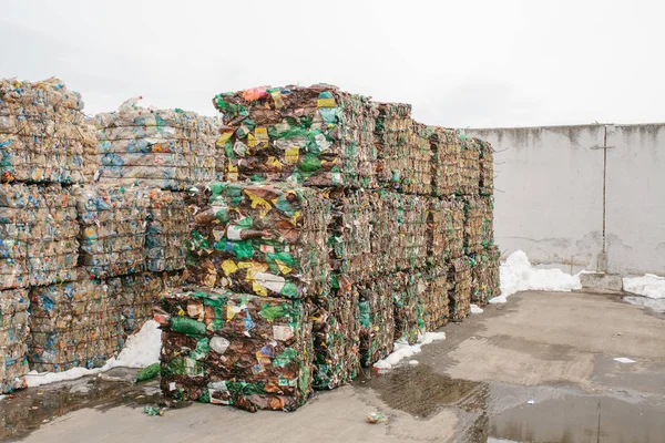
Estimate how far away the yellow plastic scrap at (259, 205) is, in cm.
685.5
